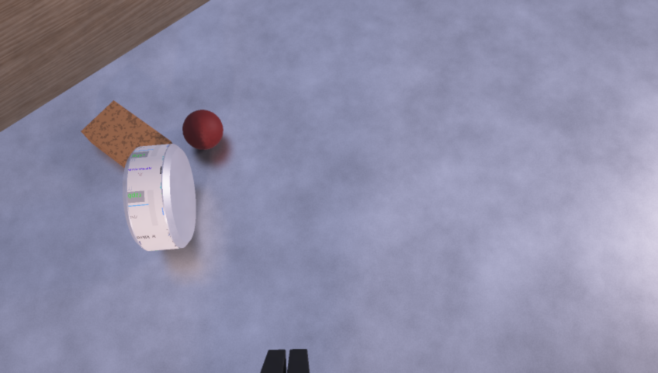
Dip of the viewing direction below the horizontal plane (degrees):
66°
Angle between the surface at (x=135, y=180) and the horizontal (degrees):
6°
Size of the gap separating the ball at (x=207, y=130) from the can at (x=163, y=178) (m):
0.02 meters
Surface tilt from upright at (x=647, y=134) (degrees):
90°
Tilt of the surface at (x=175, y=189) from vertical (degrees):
0°
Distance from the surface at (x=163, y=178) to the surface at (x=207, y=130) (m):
0.09 meters
